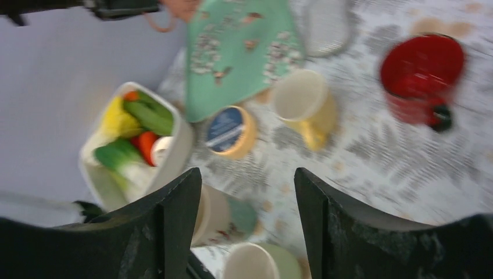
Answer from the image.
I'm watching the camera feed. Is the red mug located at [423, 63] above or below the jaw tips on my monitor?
above
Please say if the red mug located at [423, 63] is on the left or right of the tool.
right
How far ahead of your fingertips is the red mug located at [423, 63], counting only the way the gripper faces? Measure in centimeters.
21.0 cm
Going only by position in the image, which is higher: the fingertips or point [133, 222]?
the fingertips
